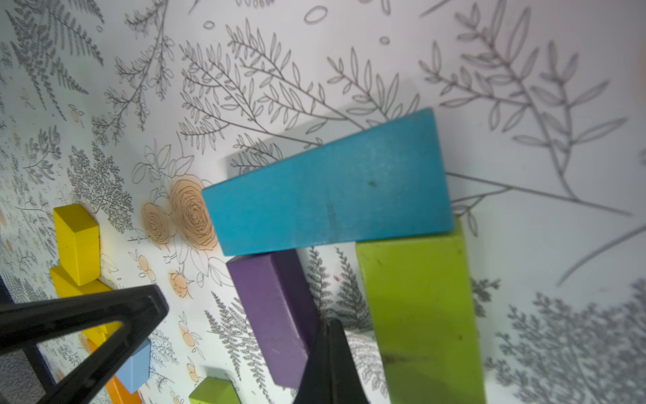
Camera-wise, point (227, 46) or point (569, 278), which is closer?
Point (569, 278).

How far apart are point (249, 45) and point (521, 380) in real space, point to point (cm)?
14.3 cm.

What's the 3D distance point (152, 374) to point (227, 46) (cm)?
27.8 cm.

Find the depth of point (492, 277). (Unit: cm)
7.0 cm.

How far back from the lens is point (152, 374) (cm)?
21.7 cm.

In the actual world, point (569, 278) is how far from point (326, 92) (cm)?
8.7 cm.

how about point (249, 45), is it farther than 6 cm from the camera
Yes.

